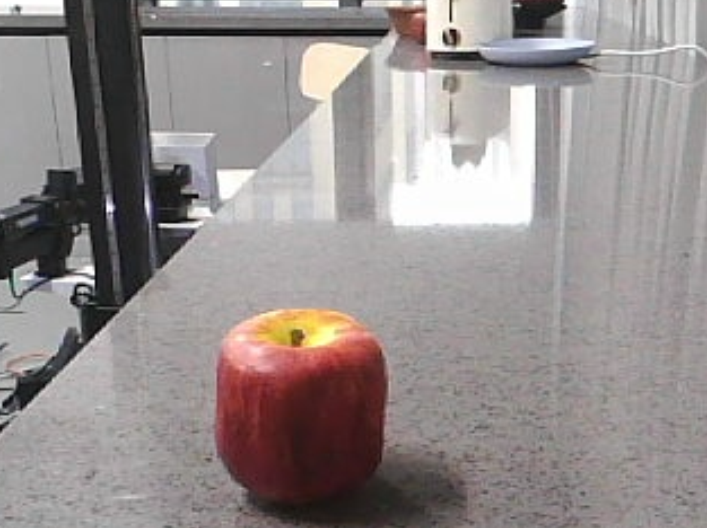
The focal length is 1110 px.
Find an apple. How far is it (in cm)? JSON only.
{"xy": [299, 371], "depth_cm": 39.4}
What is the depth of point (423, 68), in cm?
207.9
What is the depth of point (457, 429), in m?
0.490
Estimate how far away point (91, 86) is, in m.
2.105
